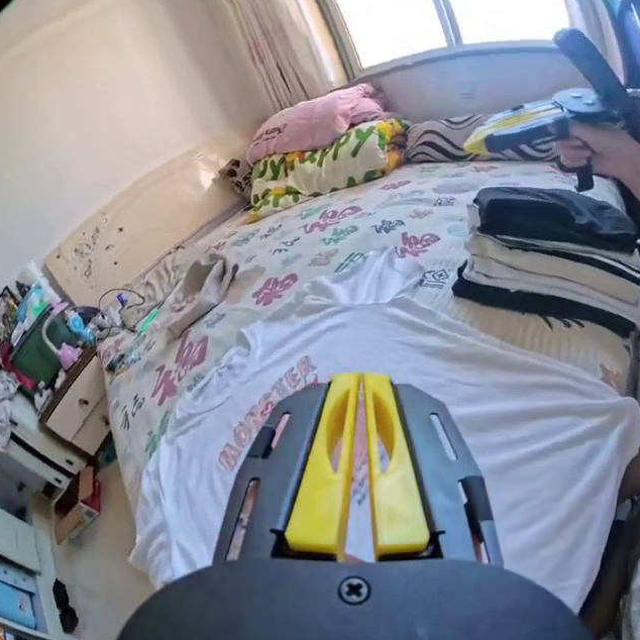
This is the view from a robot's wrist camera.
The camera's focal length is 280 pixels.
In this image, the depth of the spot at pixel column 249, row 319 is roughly 76.1 centimetres.
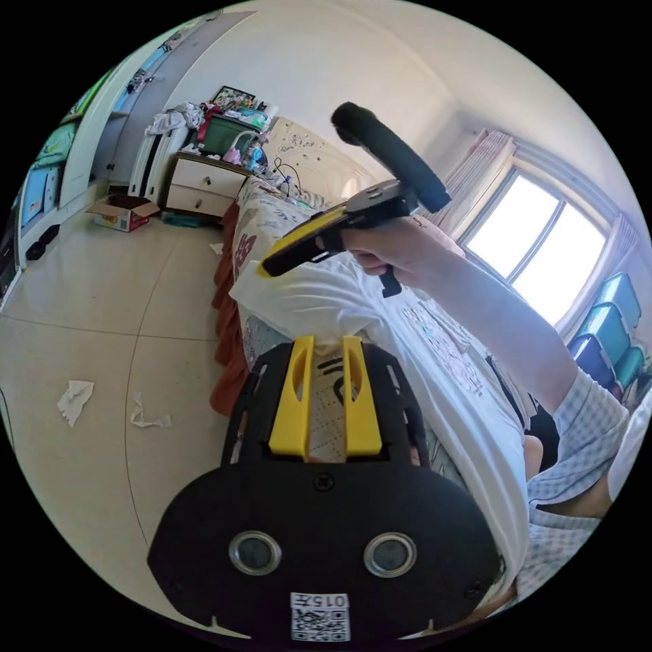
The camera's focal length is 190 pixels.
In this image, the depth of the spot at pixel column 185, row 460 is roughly 34.6 centimetres.
